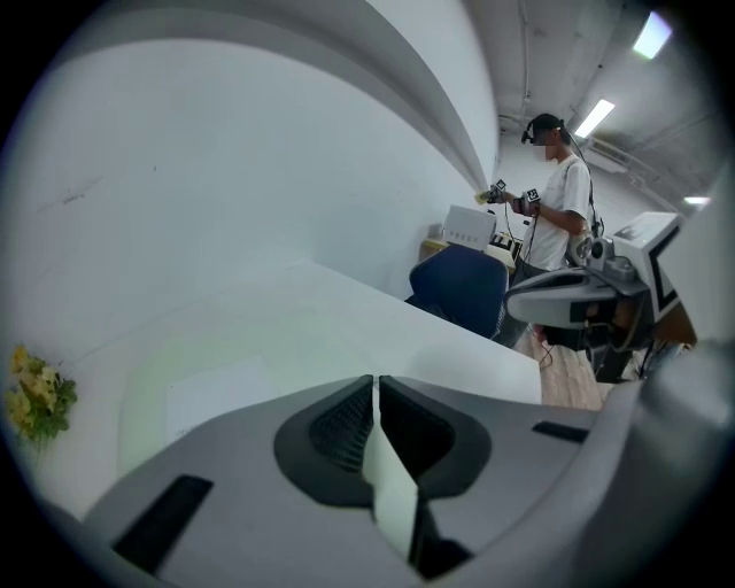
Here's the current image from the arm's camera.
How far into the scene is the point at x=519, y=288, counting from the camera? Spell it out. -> Fourteen centimetres.
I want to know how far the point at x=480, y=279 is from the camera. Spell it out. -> Fifty-eight centimetres.
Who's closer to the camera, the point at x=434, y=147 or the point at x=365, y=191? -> The point at x=365, y=191.
